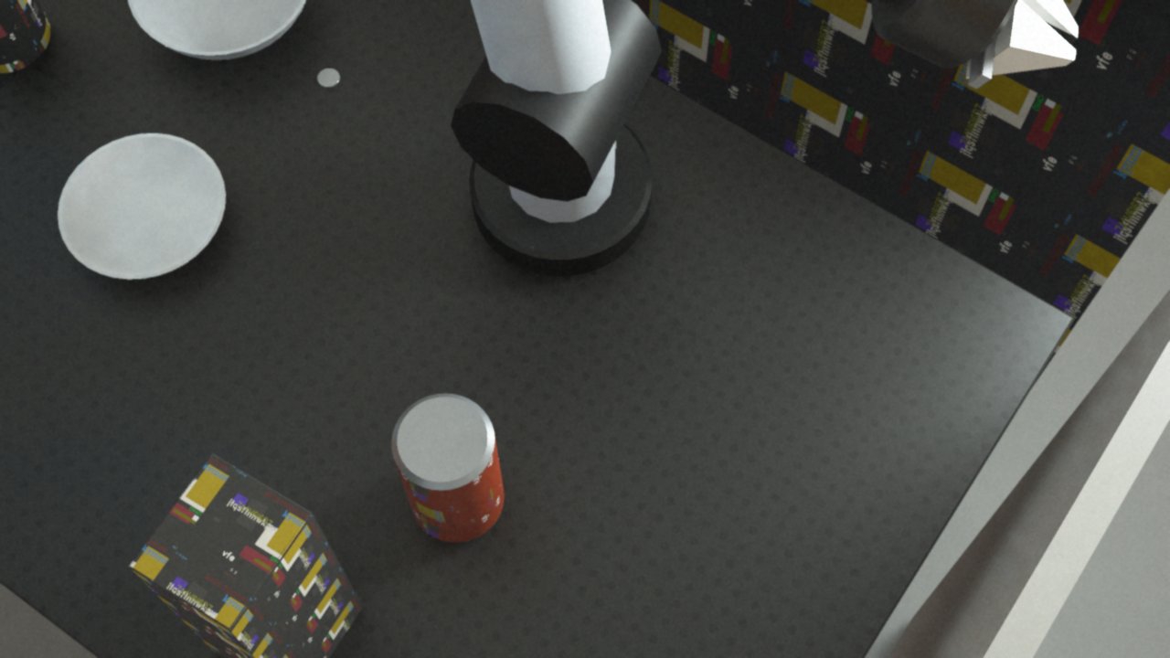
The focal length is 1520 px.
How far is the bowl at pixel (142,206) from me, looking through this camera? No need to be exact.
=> roughly 118 cm
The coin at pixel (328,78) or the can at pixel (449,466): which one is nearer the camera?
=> the can
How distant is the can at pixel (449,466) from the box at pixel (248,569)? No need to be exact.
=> roughly 16 cm
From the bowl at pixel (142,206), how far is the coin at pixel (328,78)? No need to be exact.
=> roughly 18 cm
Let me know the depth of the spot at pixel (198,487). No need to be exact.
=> roughly 86 cm
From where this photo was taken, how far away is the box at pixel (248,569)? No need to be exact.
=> roughly 84 cm
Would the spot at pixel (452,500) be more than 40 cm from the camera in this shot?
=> yes
